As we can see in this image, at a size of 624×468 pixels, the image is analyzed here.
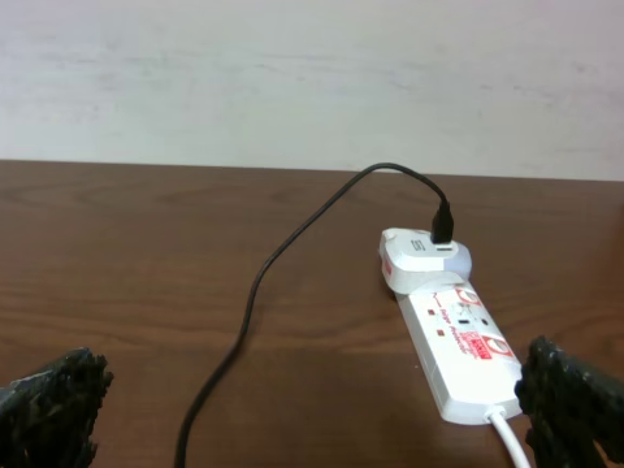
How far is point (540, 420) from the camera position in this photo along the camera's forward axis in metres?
0.09

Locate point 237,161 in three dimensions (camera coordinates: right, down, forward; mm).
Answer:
(-109, -105, 610)

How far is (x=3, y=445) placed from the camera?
0.208 ft

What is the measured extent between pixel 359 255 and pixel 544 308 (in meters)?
0.17

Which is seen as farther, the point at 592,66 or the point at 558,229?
the point at 592,66

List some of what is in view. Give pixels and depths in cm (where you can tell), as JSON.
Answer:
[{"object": "white adapter", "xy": [423, 254], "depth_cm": 34.3}, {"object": "white cord", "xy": [511, 438]}]

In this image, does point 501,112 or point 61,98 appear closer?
point 61,98

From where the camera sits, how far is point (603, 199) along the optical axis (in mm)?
595

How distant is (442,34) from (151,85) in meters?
0.38

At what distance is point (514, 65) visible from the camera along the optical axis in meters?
0.57

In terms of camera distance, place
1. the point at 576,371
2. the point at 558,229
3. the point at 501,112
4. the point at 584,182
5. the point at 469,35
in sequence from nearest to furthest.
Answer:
the point at 576,371, the point at 558,229, the point at 469,35, the point at 501,112, the point at 584,182

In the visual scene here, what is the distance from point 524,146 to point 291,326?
48.3cm

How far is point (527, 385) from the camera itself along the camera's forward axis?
9.7 cm

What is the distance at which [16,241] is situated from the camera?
0.42 m

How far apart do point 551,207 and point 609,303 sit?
201 mm

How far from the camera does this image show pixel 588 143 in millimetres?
634

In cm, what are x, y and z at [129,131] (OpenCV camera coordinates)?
(-25.3, -14.1, 57.6)

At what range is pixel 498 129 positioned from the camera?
2.012 feet
